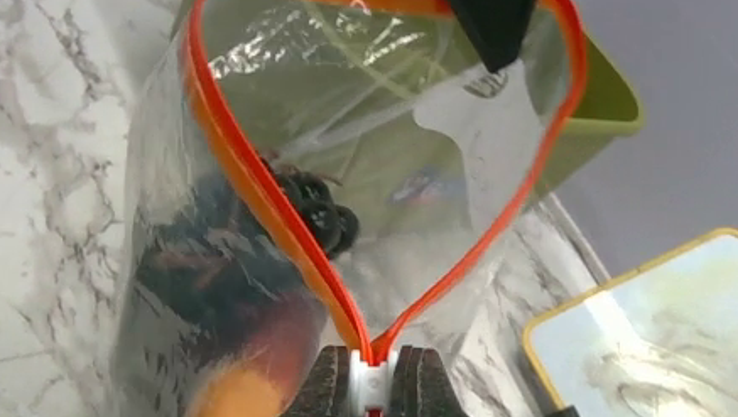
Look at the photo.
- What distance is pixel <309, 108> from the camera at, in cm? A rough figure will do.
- around 24cm
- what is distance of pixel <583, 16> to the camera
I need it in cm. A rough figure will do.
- around 83cm
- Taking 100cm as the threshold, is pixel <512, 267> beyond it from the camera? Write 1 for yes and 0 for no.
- 0
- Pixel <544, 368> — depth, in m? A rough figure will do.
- around 0.57m
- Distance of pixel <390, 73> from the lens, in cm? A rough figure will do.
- around 25cm
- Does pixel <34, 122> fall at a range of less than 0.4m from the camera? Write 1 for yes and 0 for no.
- 0
